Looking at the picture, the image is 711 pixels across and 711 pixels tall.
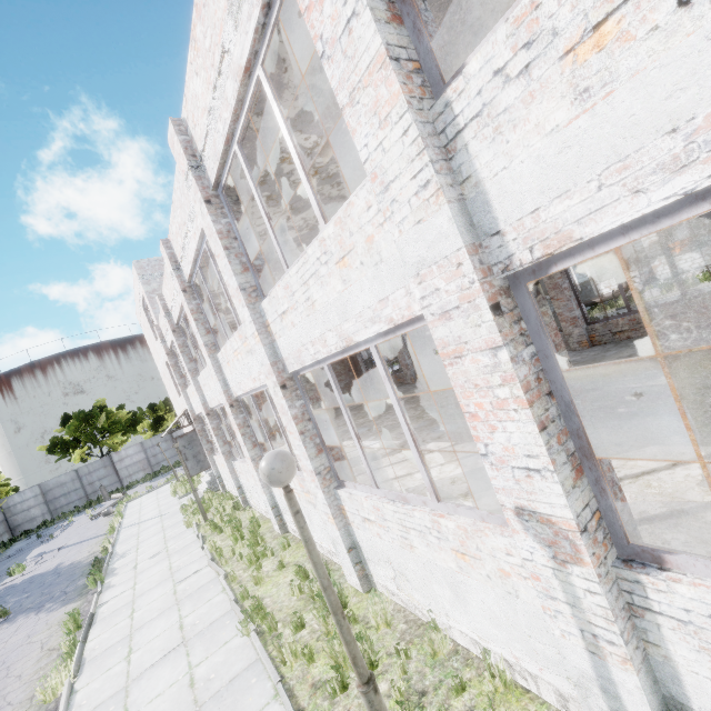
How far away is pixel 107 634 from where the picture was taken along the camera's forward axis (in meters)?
8.45

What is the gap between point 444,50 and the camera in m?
2.77

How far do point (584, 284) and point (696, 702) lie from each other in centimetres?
3247

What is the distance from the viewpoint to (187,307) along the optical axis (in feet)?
33.2

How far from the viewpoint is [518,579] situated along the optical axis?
11.0 ft

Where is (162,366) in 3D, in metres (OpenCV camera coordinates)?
(-12.30, 0.67, 22.69)

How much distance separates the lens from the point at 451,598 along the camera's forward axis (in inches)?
173

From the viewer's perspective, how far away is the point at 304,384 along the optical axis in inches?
255

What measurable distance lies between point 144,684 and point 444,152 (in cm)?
917

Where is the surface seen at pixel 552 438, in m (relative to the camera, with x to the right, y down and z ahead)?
(1.38, 0.58, 2.49)

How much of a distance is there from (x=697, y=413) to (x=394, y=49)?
253 inches

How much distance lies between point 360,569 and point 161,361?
20.5m

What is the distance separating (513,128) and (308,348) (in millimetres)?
3777

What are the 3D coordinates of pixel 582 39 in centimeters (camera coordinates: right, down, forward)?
(112, -156, 175)

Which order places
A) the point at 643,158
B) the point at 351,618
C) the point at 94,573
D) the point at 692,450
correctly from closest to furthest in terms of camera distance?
the point at 643,158
the point at 692,450
the point at 351,618
the point at 94,573

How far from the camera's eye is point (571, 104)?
1870 millimetres

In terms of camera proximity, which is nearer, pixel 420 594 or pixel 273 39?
pixel 273 39

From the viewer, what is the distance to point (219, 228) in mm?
6242

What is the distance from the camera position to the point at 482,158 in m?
2.33

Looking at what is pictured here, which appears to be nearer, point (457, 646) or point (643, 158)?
point (643, 158)

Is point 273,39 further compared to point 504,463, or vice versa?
point 273,39

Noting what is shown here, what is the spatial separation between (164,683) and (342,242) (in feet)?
25.6

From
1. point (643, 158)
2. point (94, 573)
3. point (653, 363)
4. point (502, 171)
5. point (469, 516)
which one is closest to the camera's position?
point (643, 158)
